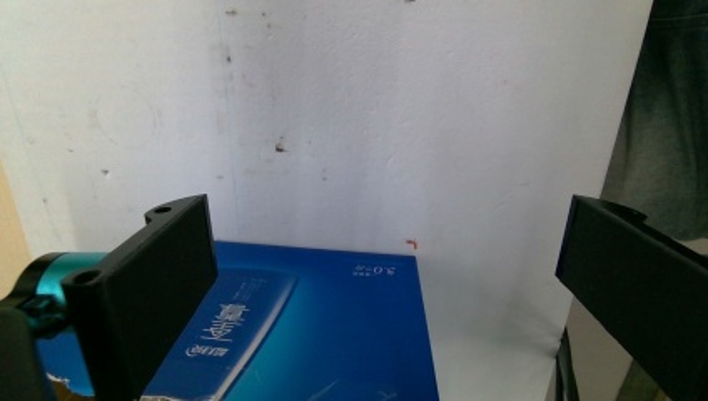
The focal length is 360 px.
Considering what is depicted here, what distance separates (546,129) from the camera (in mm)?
273

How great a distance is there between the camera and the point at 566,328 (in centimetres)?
34.0

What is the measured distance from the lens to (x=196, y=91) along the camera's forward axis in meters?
0.280

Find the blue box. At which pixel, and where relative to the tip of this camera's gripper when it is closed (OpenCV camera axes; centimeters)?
(334, 333), offset (-2.1, 7.3, 10.5)

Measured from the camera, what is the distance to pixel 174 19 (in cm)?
26.4

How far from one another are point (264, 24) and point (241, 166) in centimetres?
11.0

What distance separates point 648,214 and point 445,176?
0.879ft

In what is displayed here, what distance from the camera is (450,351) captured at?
347 mm

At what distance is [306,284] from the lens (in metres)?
0.266

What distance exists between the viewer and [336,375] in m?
0.189

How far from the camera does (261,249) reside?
31.3cm

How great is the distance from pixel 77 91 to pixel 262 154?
0.507 ft

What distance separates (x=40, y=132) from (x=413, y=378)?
13.64 inches

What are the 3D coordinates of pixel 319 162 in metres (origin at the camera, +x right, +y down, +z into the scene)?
(-0.028, -0.030, 0.293)

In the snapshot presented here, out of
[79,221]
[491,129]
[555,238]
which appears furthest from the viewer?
[79,221]

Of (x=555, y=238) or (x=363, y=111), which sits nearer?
(x=363, y=111)

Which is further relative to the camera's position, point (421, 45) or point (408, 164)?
point (408, 164)

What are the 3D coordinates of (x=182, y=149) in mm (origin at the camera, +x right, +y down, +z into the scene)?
(-141, -42, 296)
